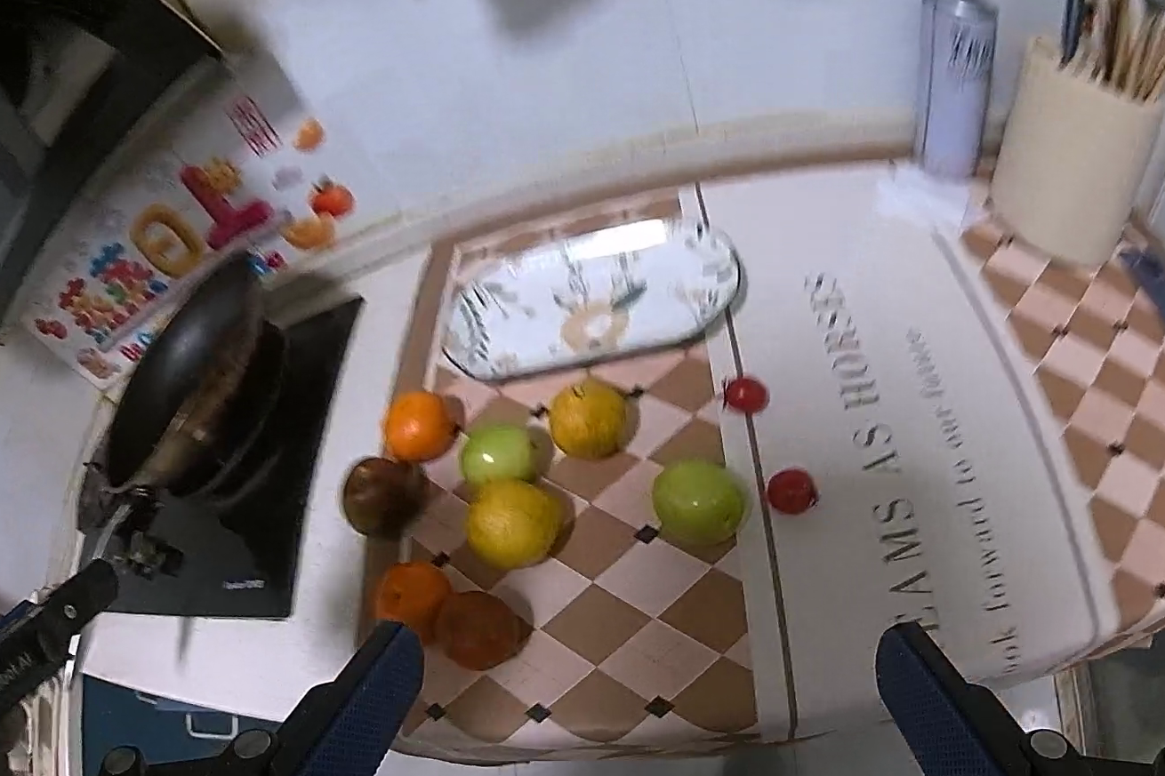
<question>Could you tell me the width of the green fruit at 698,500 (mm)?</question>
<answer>In reality, the green fruit at 698,500 is 59 mm wide.</answer>
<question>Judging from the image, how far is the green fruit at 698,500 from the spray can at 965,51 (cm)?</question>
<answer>The distance of the green fruit at 698,500 from the spray can at 965,51 is about 50 cm.</answer>
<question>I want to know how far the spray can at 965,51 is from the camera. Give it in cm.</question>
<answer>Seen from the camera, the spray can at 965,51 lies at a depth of 34 cm.</answer>
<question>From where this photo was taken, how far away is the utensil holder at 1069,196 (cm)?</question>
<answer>Relative to the camera, the utensil holder at 1069,196 sits at a depth of 34 cm.</answer>
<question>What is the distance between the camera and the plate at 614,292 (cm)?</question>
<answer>The z-distance from the camera to the plate at 614,292 is 49 cm.</answer>
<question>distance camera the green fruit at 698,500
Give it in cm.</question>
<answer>Looking through the camera, the green fruit at 698,500 is about 34 cm away.</answer>
